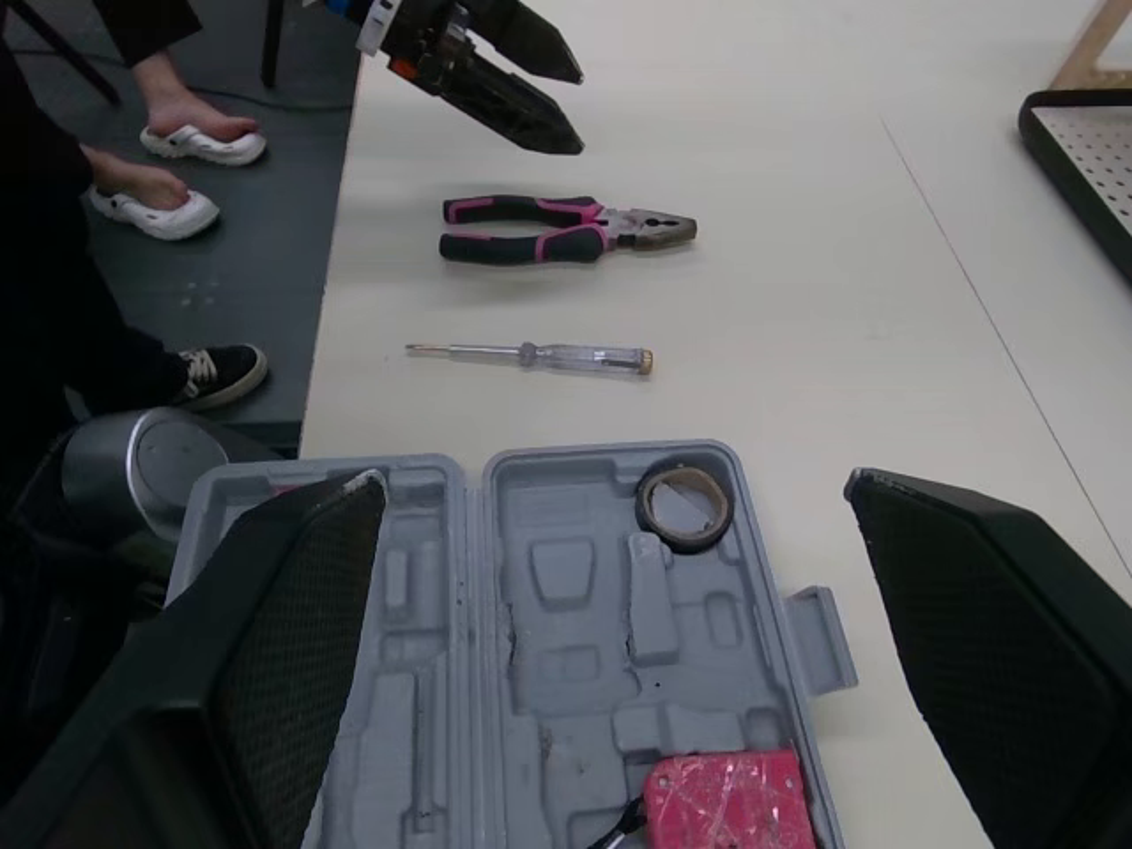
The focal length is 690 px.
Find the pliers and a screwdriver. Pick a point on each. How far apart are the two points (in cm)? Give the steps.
Pliers: at (595, 229), depth ≈ 41.0 cm
Screwdriver: at (575, 358), depth ≈ 37.1 cm
Difference in the image plane ≈ 8.2 cm
Depth difference = 41.0 − 37.1 = 3.9 cm
Distance = √(difference in the image plane² + depth difference²) = √(8.2² + 3.9²) = 9.1 cm
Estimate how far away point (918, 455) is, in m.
0.35
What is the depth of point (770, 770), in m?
0.25
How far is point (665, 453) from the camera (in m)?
0.32
